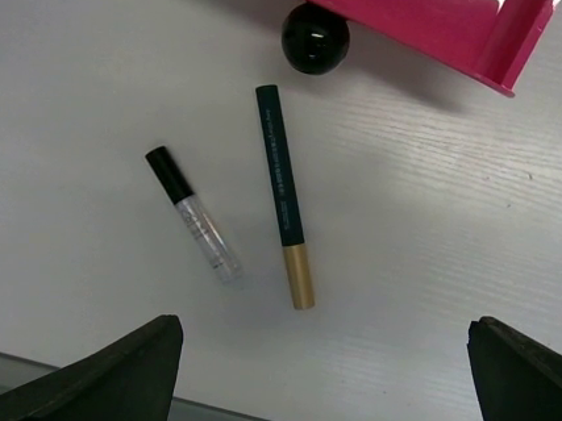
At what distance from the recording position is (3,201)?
1.133 ft

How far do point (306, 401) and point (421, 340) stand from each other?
0.09m

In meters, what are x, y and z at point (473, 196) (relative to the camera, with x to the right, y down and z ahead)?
(0.112, -0.008, 0.294)

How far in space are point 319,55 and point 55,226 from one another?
209mm

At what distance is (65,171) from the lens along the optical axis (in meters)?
0.34

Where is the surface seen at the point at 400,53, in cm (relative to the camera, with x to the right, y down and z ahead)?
(6.8, -8.9, 29.4)

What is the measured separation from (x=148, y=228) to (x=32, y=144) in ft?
0.29

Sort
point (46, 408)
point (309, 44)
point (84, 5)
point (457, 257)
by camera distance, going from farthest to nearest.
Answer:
point (84, 5), point (457, 257), point (309, 44), point (46, 408)

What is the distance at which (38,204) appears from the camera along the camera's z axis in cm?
34.1

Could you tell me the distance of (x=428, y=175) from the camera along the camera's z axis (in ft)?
0.98

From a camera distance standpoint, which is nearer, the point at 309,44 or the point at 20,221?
the point at 309,44

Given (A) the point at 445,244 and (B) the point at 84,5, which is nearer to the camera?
(A) the point at 445,244

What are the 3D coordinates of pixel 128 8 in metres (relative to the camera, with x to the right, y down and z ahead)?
(-0.088, -0.117, 0.318)

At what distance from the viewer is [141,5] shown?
0.32 metres

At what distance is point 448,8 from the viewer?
23.4 cm

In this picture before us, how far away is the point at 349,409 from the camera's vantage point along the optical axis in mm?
320

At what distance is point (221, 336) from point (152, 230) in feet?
0.26

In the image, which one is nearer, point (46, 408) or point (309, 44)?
point (46, 408)

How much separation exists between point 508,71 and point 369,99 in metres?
0.10

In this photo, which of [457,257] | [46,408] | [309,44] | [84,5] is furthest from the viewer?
[84,5]

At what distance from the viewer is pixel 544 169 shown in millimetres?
286

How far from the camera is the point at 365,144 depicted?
0.30m

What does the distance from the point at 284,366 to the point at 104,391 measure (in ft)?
0.78
